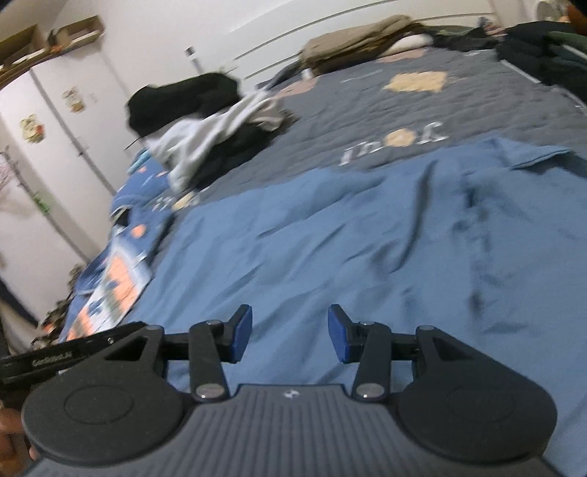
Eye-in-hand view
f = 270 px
Find the distance between the spot at pixel [113, 194] and the camera. In millimetres, please. No need to be exact. 1805 mm.
Is the spot at pixel [506, 227] more in the foreground than the spot at pixel [469, 444]? Write 1 for yes and 0 for no. 0
What depth does the camera see the spot at pixel [112, 255] at in millimetres? No need to be exact. 629 mm.
